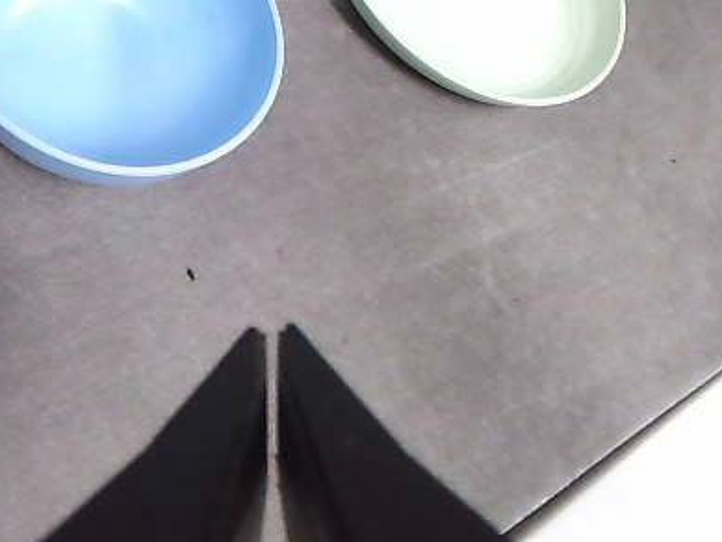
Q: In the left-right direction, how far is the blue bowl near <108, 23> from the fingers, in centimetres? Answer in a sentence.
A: It's 7.5 cm to the left.
